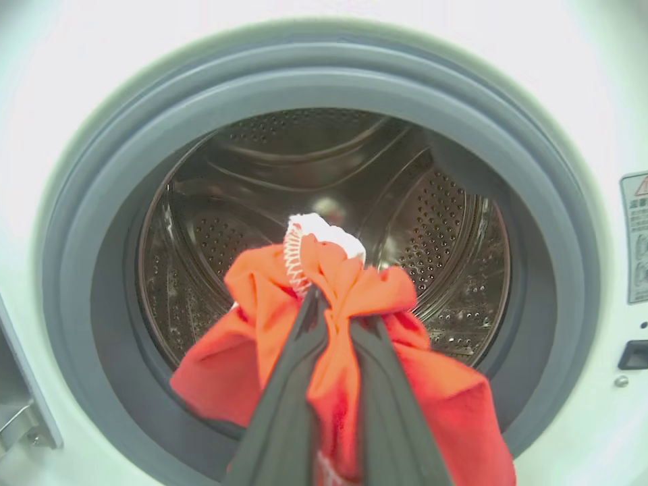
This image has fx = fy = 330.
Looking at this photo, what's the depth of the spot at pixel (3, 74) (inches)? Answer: The camera is 5.9 in from the spot at pixel (3, 74).
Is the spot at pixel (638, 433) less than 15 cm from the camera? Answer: No.
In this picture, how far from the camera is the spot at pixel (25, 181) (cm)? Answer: The camera is 16.7 cm from the spot at pixel (25, 181).
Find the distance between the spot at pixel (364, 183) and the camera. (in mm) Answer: 507 mm.
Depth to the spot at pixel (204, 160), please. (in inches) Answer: That's 20.3 in.
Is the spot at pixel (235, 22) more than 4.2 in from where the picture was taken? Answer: Yes.
